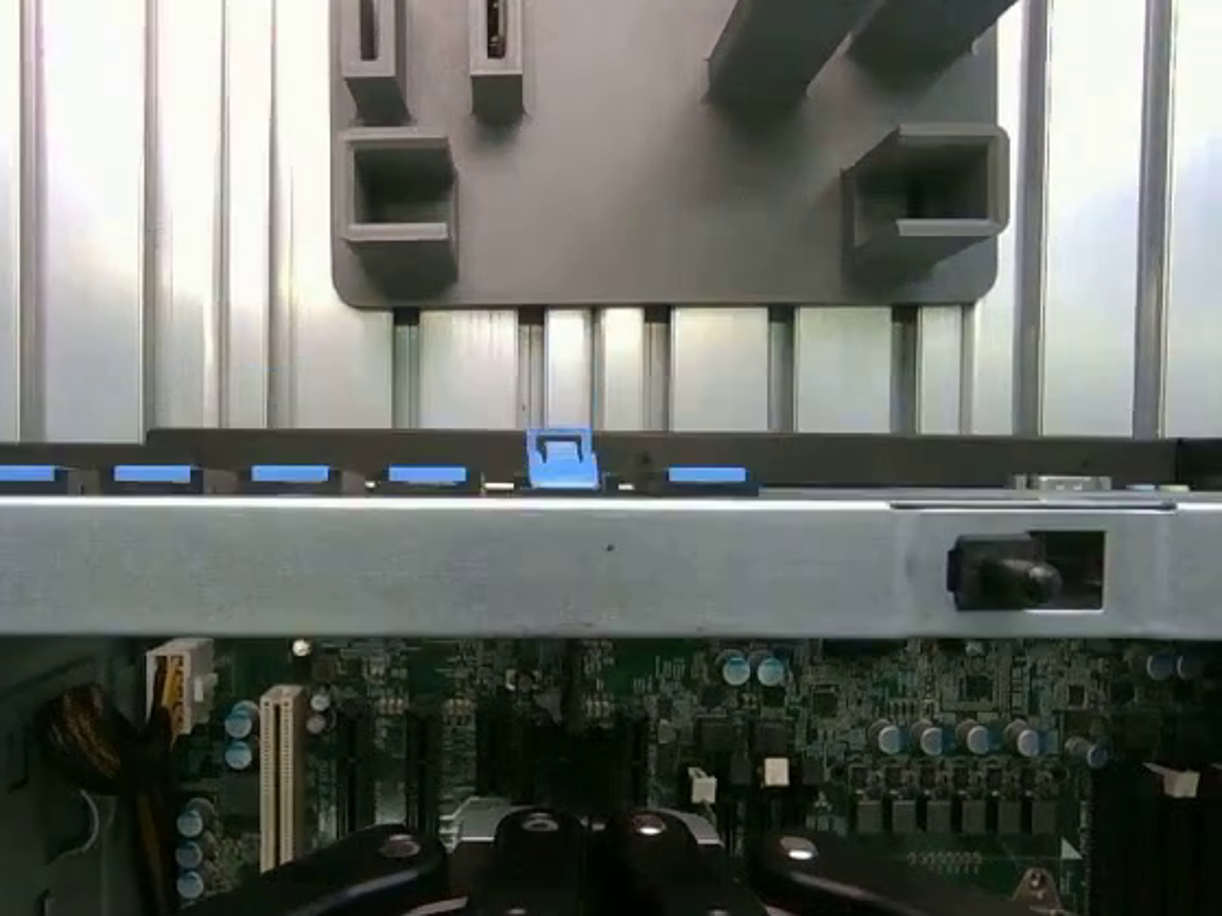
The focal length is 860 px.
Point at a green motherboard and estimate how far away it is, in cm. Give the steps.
Position in the image: (956, 755)
Edges: (178, 774), (1094, 777)
Apparent size = √((1094 - 178)² + (777 - 774)²) = 916 px
Actual size ≈ 27.3 cm
Distance = focal length · actual size / apparent size = 860 · 27.3 / 916 = 25.6 cm
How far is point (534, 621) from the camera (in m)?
0.10
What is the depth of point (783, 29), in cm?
22.3
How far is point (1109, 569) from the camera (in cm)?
10.5
